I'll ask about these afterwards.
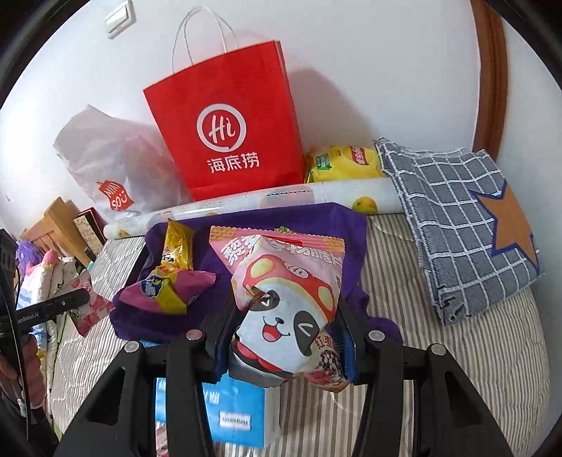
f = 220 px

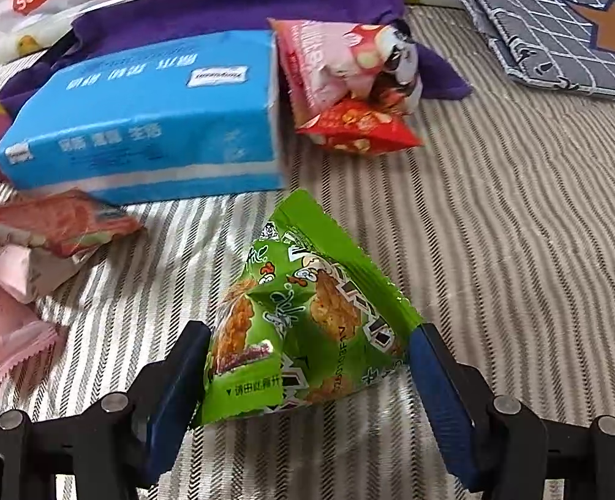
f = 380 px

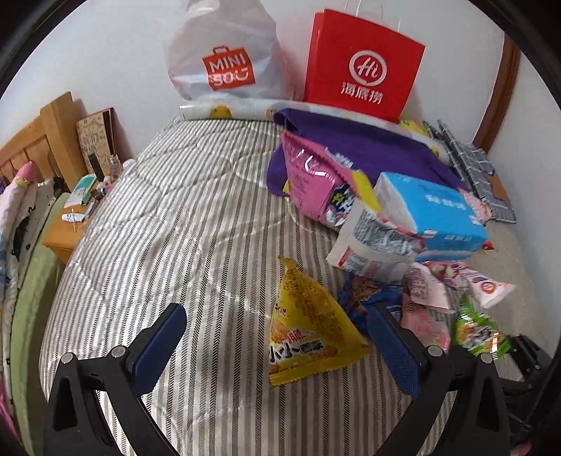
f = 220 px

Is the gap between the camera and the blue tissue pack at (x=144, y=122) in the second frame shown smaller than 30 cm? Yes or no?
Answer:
Yes.
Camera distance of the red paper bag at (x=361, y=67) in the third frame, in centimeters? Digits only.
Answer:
31.2
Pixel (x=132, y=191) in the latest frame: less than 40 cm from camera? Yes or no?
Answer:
Yes.
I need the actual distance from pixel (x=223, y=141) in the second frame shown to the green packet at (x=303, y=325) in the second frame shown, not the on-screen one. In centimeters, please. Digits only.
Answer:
9.9
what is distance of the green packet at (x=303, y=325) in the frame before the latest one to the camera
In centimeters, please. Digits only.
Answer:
9.3
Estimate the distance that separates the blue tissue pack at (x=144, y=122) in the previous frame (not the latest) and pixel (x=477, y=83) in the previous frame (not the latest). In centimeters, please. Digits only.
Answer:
24.1
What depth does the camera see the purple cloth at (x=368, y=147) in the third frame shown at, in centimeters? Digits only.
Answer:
35.7
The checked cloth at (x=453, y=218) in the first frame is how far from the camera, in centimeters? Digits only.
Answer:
24.8
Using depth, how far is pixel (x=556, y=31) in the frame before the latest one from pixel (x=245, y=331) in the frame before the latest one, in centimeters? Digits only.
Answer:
39.3
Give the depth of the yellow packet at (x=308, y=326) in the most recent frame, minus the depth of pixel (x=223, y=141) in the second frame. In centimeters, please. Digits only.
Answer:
-4.1
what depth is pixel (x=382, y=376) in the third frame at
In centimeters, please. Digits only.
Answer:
13.4
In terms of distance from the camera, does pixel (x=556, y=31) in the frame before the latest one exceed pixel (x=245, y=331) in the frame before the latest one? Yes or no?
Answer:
Yes.
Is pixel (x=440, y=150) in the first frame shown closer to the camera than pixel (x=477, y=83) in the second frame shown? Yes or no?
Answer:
No.
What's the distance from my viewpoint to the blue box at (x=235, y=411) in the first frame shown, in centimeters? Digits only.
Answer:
12.9
